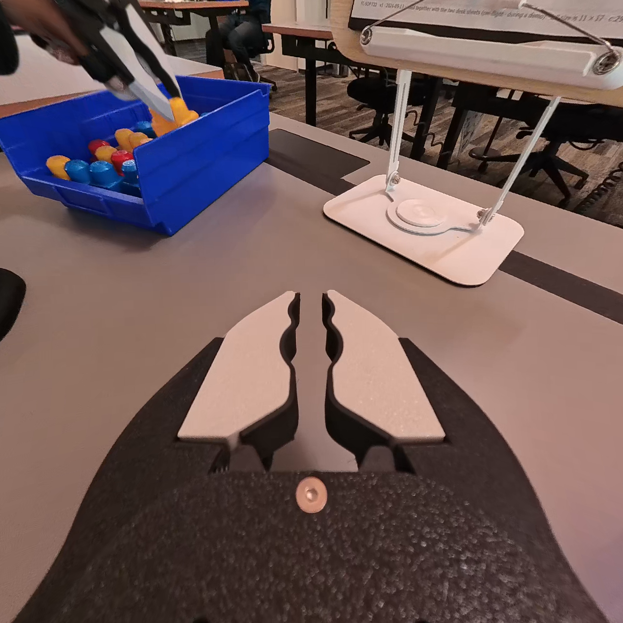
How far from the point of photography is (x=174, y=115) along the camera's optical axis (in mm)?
342

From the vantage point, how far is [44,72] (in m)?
0.651

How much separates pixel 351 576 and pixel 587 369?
281mm

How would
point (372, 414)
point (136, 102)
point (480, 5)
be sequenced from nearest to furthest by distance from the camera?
1. point (372, 414)
2. point (480, 5)
3. point (136, 102)

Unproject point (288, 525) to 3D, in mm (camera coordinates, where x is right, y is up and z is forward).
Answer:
(-4, -37, 45)

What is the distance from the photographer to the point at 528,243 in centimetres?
32.1

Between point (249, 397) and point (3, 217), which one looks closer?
point (249, 397)

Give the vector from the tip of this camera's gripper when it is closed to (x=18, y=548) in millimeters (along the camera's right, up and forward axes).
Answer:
(-163, -141, 1)

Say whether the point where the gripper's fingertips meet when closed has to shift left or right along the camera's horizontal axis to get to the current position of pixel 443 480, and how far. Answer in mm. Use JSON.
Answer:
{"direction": "right", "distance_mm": 28}

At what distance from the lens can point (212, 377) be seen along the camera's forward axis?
0.259ft

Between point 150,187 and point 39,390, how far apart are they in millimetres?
208

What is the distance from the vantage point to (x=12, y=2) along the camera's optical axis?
0.801 ft

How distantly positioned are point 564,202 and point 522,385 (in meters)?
2.139

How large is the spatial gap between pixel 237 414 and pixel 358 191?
39.5cm

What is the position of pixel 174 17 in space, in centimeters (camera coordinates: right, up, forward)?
(-125.8, 269.4, 239.4)

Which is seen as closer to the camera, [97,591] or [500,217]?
[97,591]

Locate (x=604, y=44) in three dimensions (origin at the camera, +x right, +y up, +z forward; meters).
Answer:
(0.179, 0.163, 0.160)

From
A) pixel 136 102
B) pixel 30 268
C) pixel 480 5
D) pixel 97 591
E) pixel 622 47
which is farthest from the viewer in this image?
pixel 136 102

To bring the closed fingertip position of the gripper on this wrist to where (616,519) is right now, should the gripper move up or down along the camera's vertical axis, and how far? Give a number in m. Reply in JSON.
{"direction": "down", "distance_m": 0.131}

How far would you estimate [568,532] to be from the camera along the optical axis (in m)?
0.150

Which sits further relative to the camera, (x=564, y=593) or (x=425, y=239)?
(x=425, y=239)

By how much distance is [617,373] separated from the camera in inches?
8.37

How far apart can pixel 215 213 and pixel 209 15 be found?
339.8 centimetres

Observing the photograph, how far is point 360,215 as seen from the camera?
0.351 meters

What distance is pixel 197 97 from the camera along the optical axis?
0.456 meters

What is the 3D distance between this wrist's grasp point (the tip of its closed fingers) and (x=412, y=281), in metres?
0.175

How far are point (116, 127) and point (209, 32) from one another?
3437 mm
